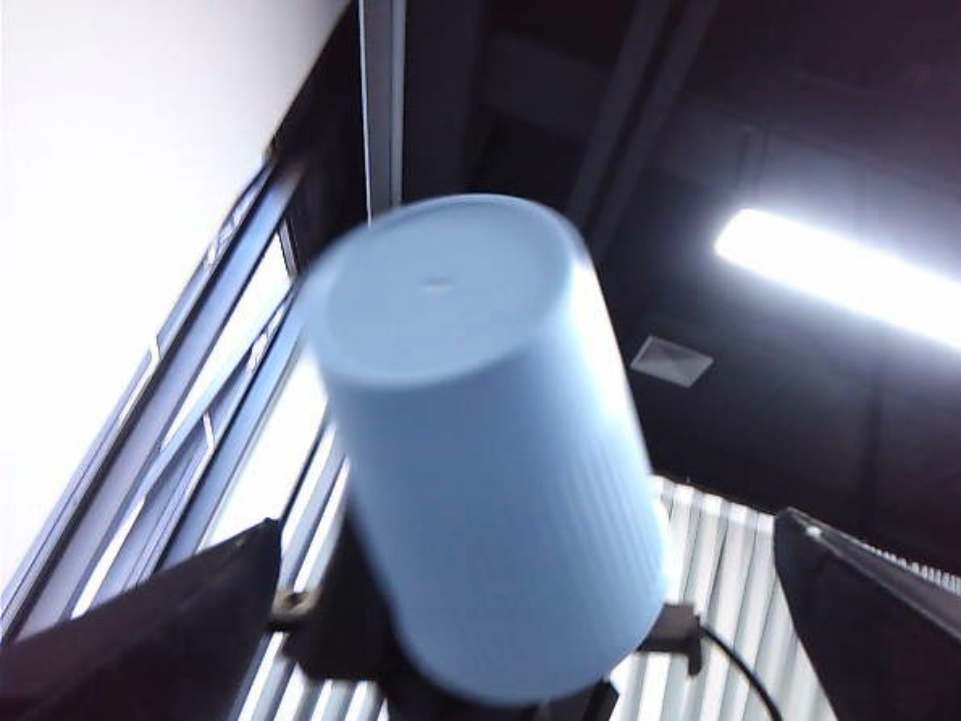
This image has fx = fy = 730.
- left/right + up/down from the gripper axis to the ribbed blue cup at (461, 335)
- Left: 14 mm / up: 30 mm
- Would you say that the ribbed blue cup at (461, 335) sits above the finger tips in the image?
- Yes
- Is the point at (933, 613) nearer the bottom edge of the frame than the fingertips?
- Yes
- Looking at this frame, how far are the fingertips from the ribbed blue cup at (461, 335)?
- Roughly 43 mm
